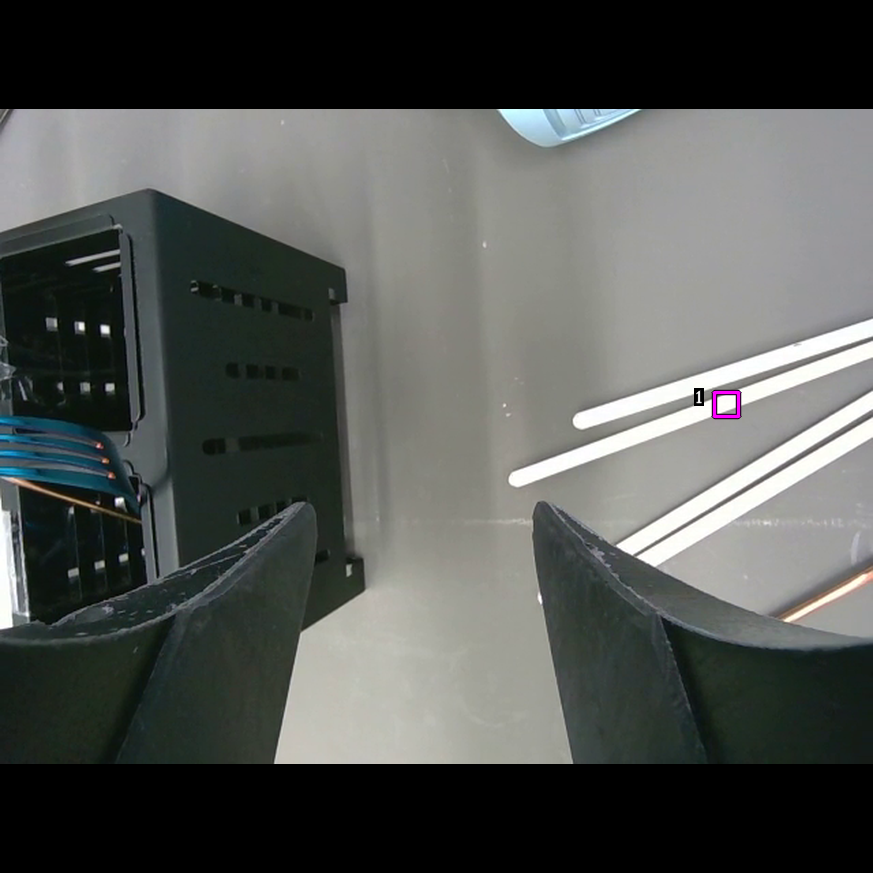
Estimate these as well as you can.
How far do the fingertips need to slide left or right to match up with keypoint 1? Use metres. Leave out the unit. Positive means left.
-0.134

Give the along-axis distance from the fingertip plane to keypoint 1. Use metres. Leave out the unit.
0.084

